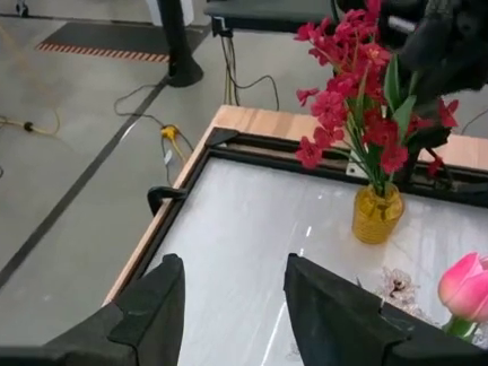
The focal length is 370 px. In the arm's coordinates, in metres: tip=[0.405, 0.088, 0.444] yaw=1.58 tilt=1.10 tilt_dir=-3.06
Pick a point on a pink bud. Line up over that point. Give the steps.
Pink bud: at (475, 284)
Going straight down, the gripper lands: below the image
Gap right in the image ≈ 0.135 m
Gap up in the image ≈ 0.051 m
Image right, in the arm's axes = (cos(yaw), sin(yaw)) = (cos(1.58), sin(1.58)) = (-0.009, 1.000)
Image up, in the arm's axes = (-sin(yaw), cos(yaw)) = (-1.000, -0.009)
Move = gap right × image right + gap up × image up = 0.135 × (-0.009, 1.000) + 0.051 × (-1.000, -0.009) = (-0.052, 0.135) m
Goal = tip + move = (0.405, 0.088) + (-0.052, 0.135) = (0.353, 0.223) m
Length of the move = √((-0.052)² + 0.135²) = 0.145 m
Lined up before the move (within 0.02 m)? 0.145 ≥ 0.02, so no
